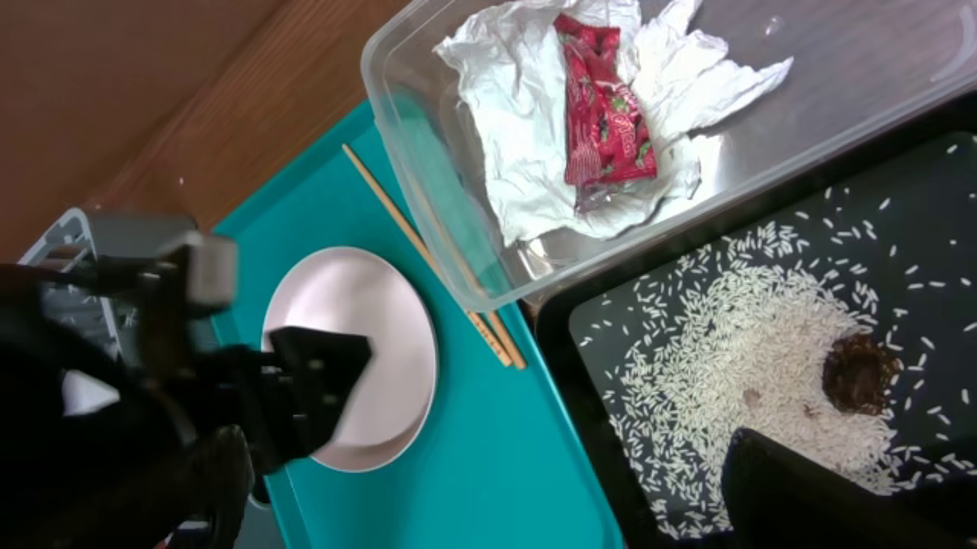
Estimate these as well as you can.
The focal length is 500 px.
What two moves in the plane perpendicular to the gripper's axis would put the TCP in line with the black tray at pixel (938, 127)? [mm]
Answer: Right by 239 mm and up by 33 mm
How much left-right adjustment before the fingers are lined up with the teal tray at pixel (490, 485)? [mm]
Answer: Right by 4 mm
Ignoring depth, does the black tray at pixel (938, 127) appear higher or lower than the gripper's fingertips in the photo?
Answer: Higher
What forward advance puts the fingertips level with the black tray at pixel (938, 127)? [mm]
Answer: 198 mm
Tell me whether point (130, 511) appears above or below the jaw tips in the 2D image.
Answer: Below
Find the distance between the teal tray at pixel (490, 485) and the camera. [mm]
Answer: 372 mm
